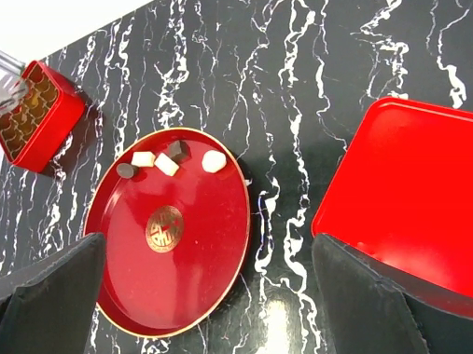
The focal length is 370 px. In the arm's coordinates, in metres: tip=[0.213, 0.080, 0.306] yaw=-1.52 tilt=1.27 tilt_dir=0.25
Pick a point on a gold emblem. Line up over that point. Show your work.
Gold emblem: pixel (165, 223)
Spot straight below the gripper: (358, 292)
Error right in the picture ≈ -0.258 m
Error up in the picture ≈ 0.111 m
Picture right, in the arm's axes = (cos(yaw), sin(yaw)) = (cos(-1.52), sin(-1.52)) = (0.051, -0.999)
Picture up, in the arm's axes = (-sin(yaw), cos(yaw)) = (0.999, 0.051)
Move = error right × picture right + error up × picture up = -0.258 × (0.051, -0.999) + 0.111 × (0.999, 0.051) = (0.098, 0.263) m
Goal = tip + move = (0.213, 0.080) + (0.098, 0.263) = (0.311, 0.343) m
Length of the move = √(0.098² + 0.263²) = 0.281 m
Already lined up (within 0.02 m)? 0.281 ≥ 0.02, so no
